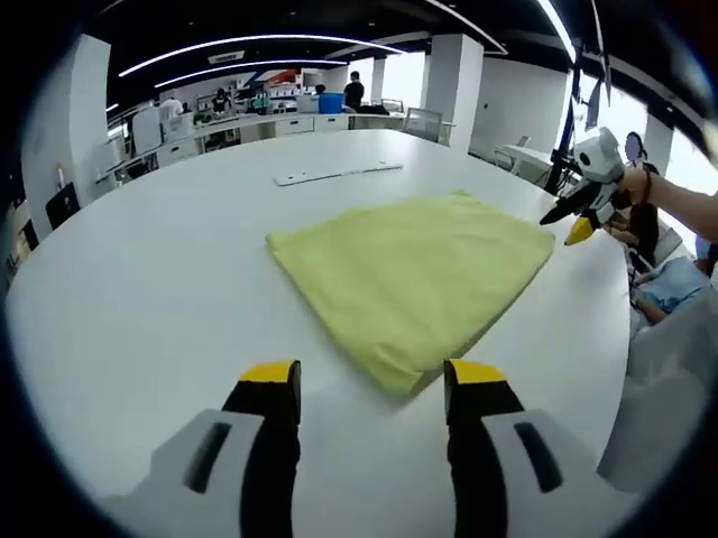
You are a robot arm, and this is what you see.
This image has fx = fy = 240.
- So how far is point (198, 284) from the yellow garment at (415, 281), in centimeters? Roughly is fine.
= 21
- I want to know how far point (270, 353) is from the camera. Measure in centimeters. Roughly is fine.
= 15
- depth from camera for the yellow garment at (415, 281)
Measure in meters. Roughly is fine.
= 0.21
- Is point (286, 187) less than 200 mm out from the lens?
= No
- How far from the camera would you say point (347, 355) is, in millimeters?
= 153
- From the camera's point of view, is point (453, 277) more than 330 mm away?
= No
